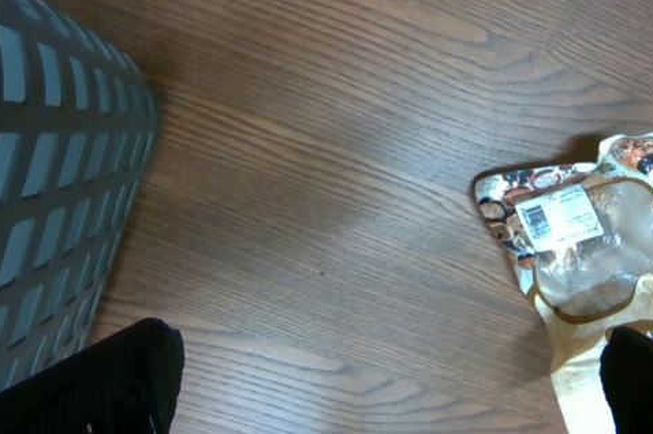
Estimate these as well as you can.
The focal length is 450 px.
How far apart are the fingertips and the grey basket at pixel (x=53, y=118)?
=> about 15.3 centimetres
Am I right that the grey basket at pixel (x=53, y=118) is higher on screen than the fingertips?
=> yes
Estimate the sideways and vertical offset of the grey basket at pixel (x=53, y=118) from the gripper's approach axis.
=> 12.4 centimetres to the left and 2.5 centimetres up
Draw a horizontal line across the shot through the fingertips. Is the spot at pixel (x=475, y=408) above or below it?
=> below
